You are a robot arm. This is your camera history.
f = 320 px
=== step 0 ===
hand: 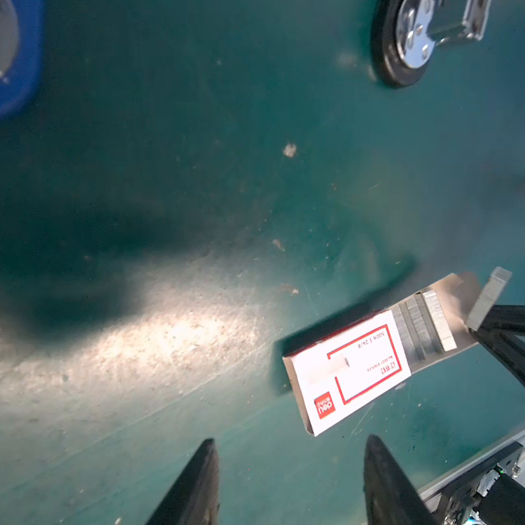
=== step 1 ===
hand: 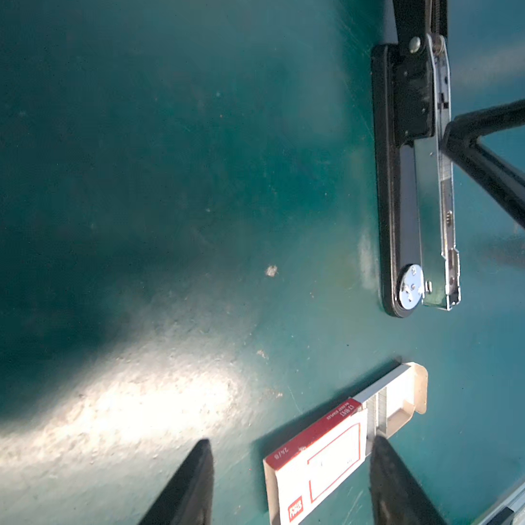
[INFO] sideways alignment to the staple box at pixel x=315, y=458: 14 millimeters right
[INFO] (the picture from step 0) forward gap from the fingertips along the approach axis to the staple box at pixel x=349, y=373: 69 millimeters
